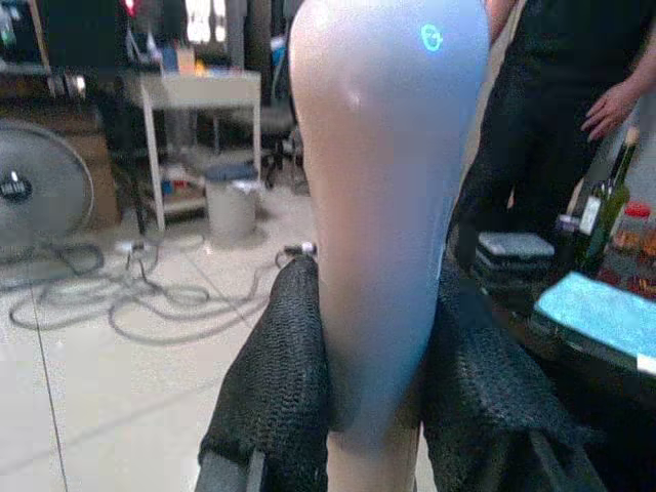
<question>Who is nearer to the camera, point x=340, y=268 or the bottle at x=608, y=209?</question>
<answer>Point x=340, y=268.</answer>
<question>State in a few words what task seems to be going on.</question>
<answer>gripping a smooth, pale object</answer>
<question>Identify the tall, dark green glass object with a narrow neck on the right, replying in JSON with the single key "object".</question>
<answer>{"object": "bottle"}</answer>
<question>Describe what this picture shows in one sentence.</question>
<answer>Two black, textured gripper fingers hold a smooth, pale object with a rounded top in a cluttered room with cables on the tiled floor, a fan on the left and a person in dark clothes standing on the right.</answer>
